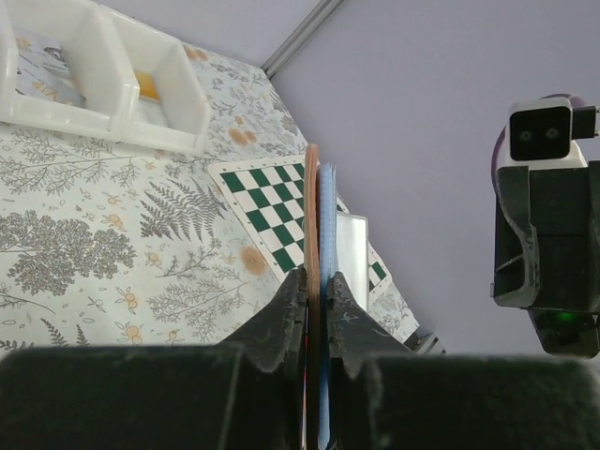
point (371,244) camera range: 91.6 centimeters
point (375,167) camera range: 89.4 centimeters
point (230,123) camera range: 74.6 centimeters
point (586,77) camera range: 66.9 centimeters
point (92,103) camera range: 50.9 centimeters
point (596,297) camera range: 22.6 centimeters
